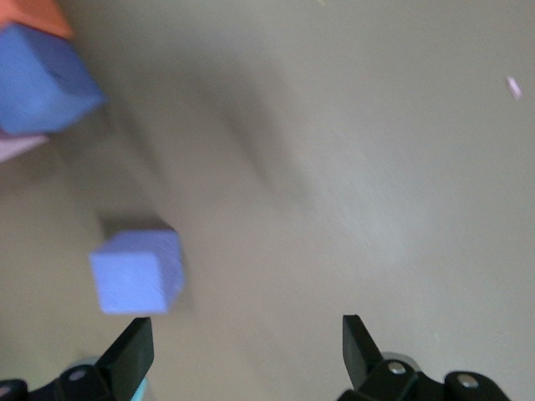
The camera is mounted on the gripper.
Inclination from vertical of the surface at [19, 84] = 82 degrees
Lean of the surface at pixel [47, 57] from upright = 1 degree
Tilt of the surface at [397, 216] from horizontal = 0 degrees
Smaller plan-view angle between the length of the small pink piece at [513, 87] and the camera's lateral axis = 55 degrees
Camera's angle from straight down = 15 degrees
